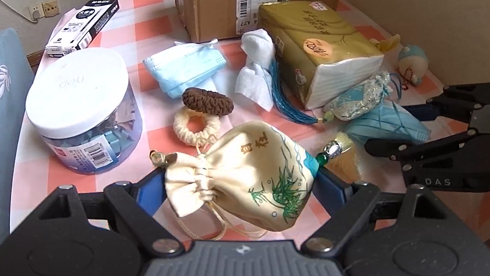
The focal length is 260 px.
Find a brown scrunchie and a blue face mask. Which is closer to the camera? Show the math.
Brown scrunchie: pixel (200, 100), depth ≈ 22.2 cm
Blue face mask: pixel (178, 68), depth ≈ 25.1 cm
Depths: 22.2 < 25.1
Closer: brown scrunchie
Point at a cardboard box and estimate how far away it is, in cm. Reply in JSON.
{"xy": [83, 27], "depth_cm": 33.7}
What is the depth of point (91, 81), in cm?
18.4
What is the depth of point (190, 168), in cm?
12.7
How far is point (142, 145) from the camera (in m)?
0.228
